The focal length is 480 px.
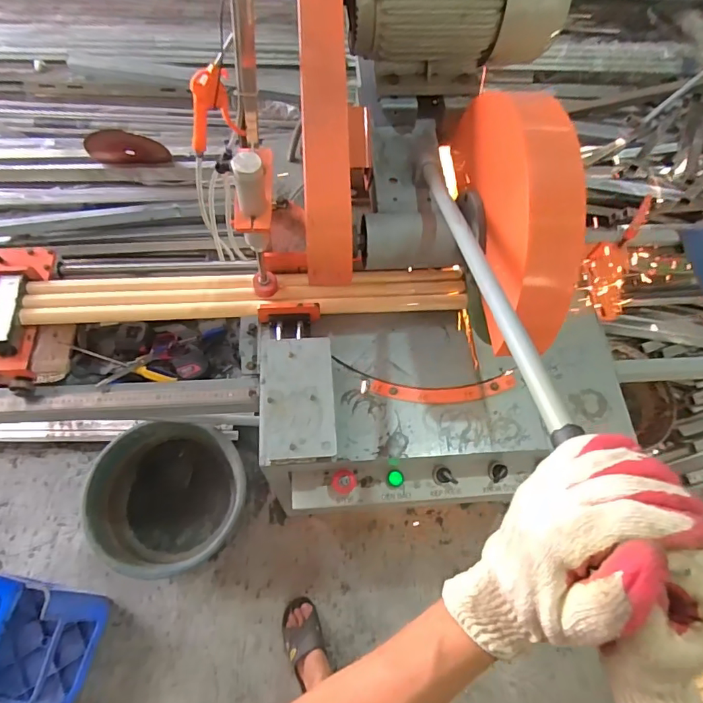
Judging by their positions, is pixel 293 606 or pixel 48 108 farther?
pixel 48 108

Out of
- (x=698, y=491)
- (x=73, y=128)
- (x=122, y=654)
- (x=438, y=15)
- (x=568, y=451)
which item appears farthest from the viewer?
(x=73, y=128)

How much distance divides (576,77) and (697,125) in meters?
0.564

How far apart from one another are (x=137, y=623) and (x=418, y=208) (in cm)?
126.2

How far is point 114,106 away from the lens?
6.440 feet

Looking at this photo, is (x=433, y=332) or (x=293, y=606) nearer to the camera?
(x=433, y=332)

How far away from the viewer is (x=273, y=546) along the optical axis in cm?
134.7

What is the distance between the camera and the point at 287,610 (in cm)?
128.4

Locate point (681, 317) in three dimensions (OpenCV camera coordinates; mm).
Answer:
(1017, -105, 1494)

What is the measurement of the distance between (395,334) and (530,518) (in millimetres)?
582

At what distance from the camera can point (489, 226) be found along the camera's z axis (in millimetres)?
671

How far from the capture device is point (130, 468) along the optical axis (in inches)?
54.60

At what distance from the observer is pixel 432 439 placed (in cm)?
78.9

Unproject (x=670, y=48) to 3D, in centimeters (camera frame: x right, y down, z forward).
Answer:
(140.7, -133.6, 213.7)

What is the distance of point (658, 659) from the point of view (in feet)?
0.863

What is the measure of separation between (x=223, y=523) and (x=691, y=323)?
4.999 ft

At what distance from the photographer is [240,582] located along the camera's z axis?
131.8 cm

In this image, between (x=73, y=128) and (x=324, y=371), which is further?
(x=73, y=128)

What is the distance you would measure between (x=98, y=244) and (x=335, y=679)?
1825 millimetres

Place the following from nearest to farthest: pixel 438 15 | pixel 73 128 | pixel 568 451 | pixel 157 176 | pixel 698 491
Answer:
pixel 568 451 → pixel 438 15 → pixel 698 491 → pixel 157 176 → pixel 73 128

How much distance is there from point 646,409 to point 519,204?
108.7cm

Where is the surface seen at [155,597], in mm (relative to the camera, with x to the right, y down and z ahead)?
(-526, 661, 1301)

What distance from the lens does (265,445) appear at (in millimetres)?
753
